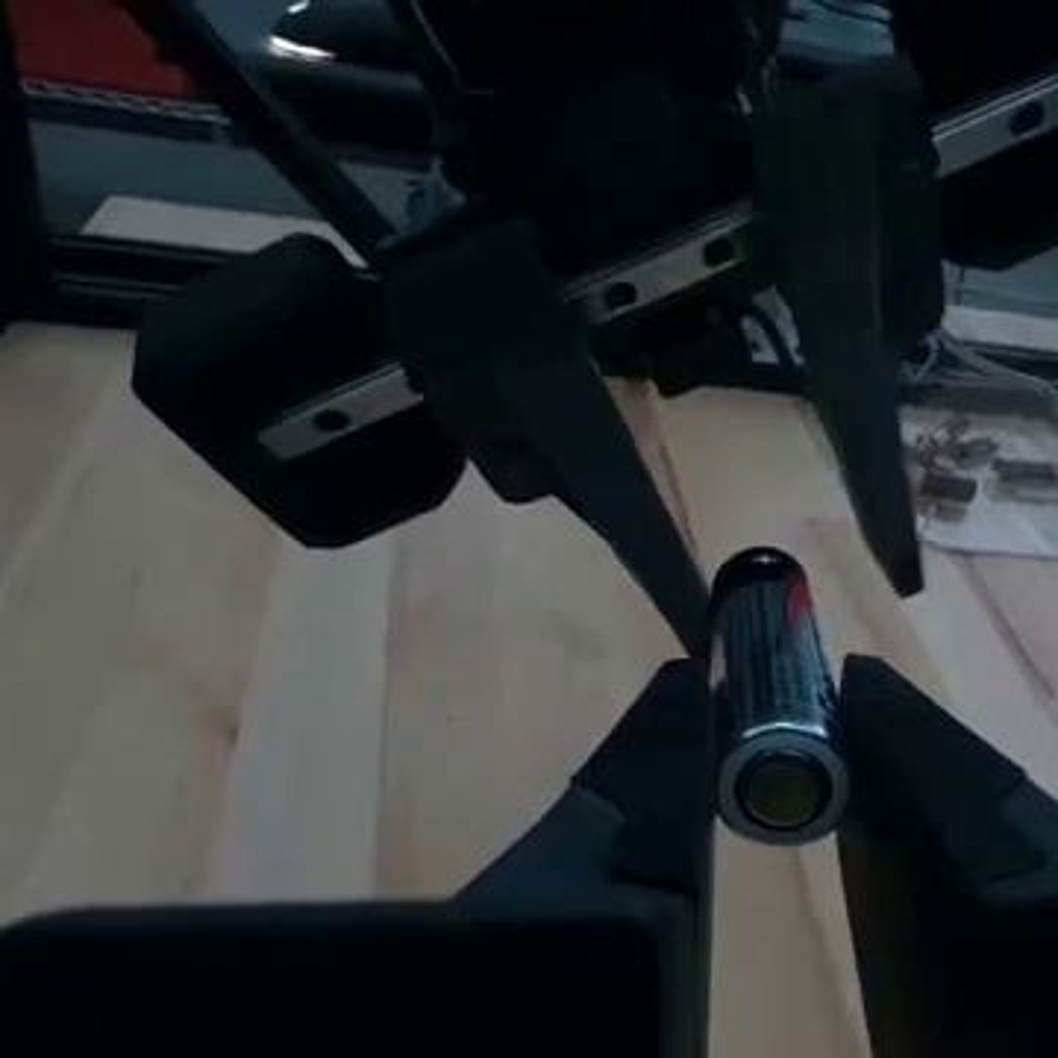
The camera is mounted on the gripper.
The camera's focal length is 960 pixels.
Prompt: Edge to edge, how wide is the battery at pixel (780, 709)? I need it in millimetres.
Response: 12 mm

